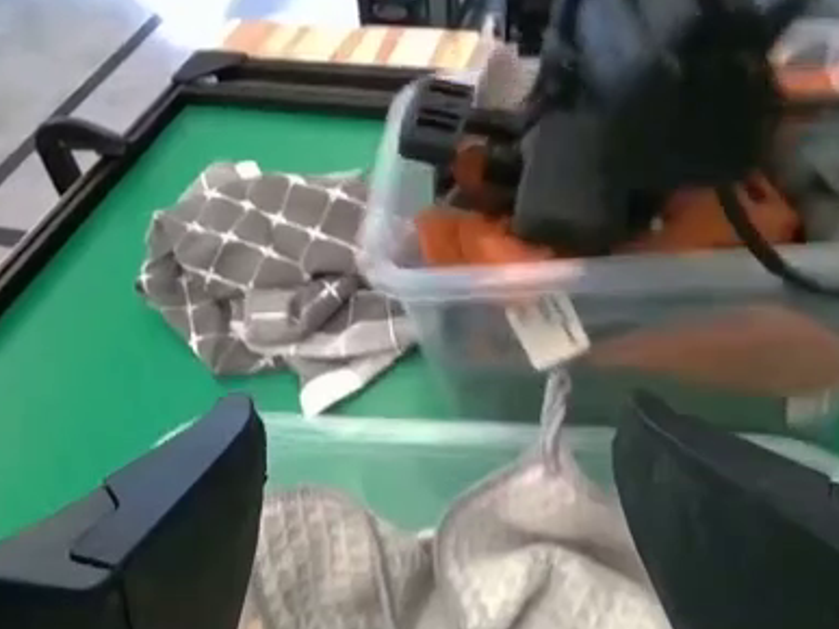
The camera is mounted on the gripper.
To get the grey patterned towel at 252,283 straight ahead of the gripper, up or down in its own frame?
down

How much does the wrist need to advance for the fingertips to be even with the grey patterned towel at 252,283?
about 36.0 centimeters

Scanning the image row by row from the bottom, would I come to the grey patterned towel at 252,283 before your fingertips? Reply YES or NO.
NO

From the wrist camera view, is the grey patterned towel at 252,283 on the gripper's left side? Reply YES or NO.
YES

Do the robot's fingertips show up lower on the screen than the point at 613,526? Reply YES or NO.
NO

